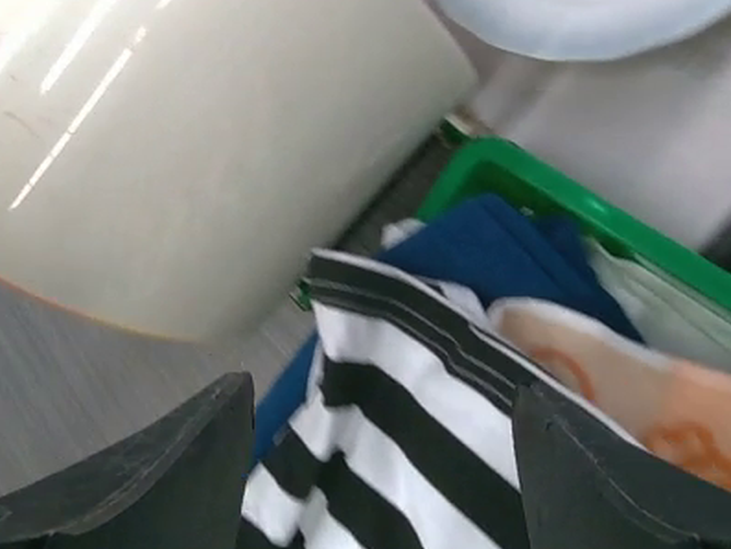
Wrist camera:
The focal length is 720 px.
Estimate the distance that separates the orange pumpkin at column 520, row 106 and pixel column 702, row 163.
The camera can't see the orange pumpkin from here.

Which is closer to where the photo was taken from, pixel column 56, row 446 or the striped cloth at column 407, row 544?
The nearer one is the striped cloth at column 407, row 544.

